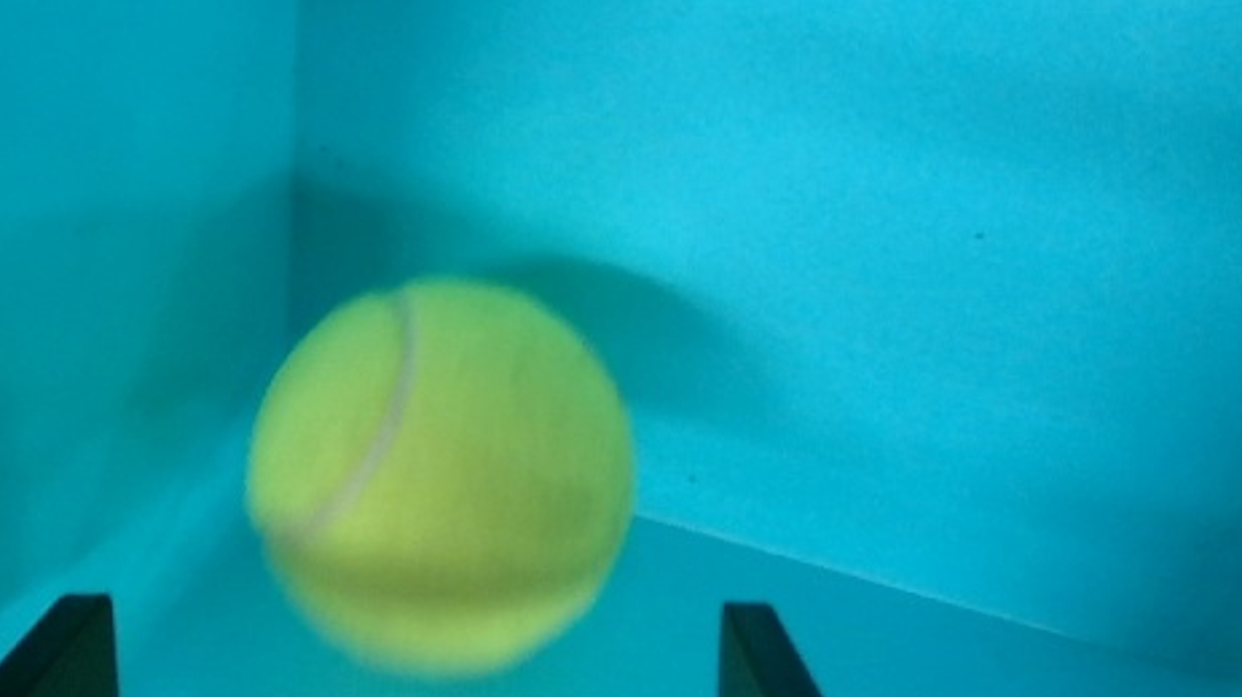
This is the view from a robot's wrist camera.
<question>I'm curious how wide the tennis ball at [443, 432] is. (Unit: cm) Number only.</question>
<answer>6.5</answer>
